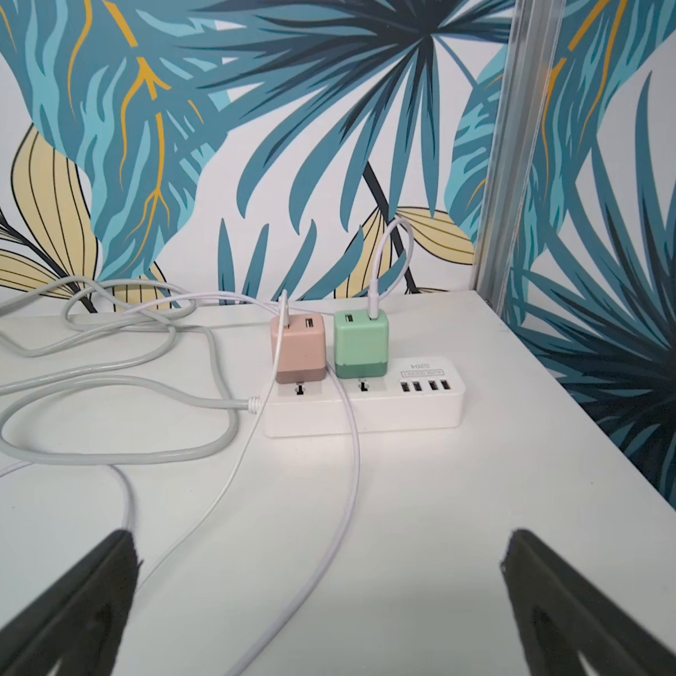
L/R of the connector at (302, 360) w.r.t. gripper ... left
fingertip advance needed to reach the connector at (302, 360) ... 19.3 cm
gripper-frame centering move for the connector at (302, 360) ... 1.5 cm to the left, 6.1 cm down
